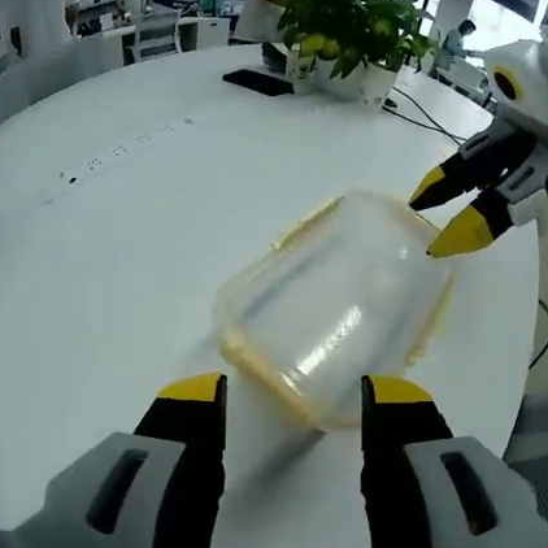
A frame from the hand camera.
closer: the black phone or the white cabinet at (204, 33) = black phone
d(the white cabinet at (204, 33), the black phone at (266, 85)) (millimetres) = 2823
